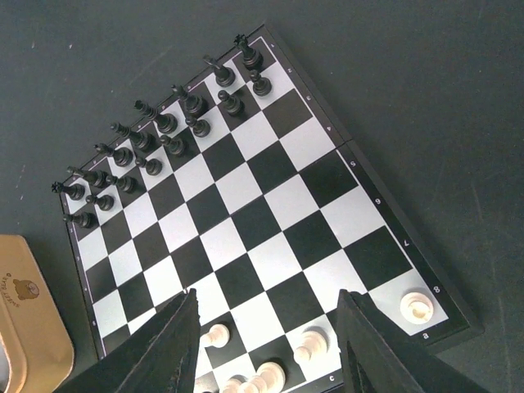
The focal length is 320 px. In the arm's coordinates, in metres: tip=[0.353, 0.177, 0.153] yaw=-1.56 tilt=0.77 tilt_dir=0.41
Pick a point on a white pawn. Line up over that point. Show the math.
White pawn: pixel (217, 337)
Spot straight below the gripper: (336, 292)
Error right in the image ≈ -0.085 m
Error up in the image ≈ -0.033 m
Image right, in the arm's axes = (cos(yaw), sin(yaw)) = (cos(-1.56), sin(-1.56)) = (0.011, -1.000)
Image up, in the arm's axes = (-sin(yaw), cos(yaw)) = (1.000, 0.011)
Move = error right × image right + error up × image up = -0.085 × (0.011, -1.000) + (-0.033) × (1.000, 0.011) = (-0.034, 0.085) m
Goal = tip + move = (0.353, 0.177) + (-0.034, 0.085) = (0.319, 0.262) m
Length of the move = √((-0.034)² + 0.085²) = 0.092 m
Lined up before the move (within 0.02 m)? 0.092 ≥ 0.02, so no
